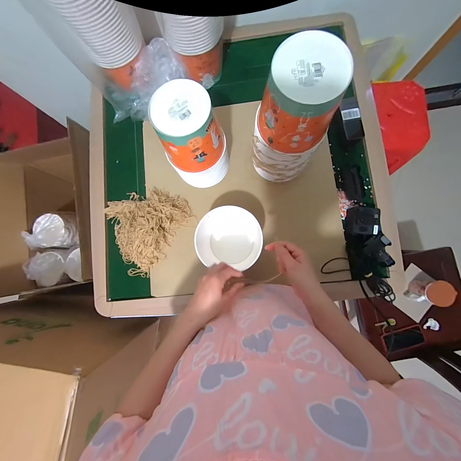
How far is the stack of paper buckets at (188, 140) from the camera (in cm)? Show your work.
Edges: (168, 81), (215, 184)
Real span ≈ 28.9 cm
Apparent span = √((215 - 168)² + (184 - 81)²) = 113 px
Focal length ≈ 200 px
Distance from the camera = focal length · real span / apparent span = 200 · 28.9 / 113 = 51.2 cm
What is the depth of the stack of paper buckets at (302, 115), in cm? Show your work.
Edges: (330, 32), (262, 177)
Real span ≈ 38.4 cm
Apparent span = √((330 - 262)² + (177 - 32)²) = 160 px
Distance from the camera = focal length · real span / apparent span = 200 · 38.4 / 160 = 48.0 cm
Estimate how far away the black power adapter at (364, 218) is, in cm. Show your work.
Edges: (344, 220), (380, 220)
Real span ≈ 10.2 cm
Apparent span = 380 - 344 = 36 px
Distance from the camera = focal length · real span / apparent span = 200 · 10.2 / 36 = 56.7 cm
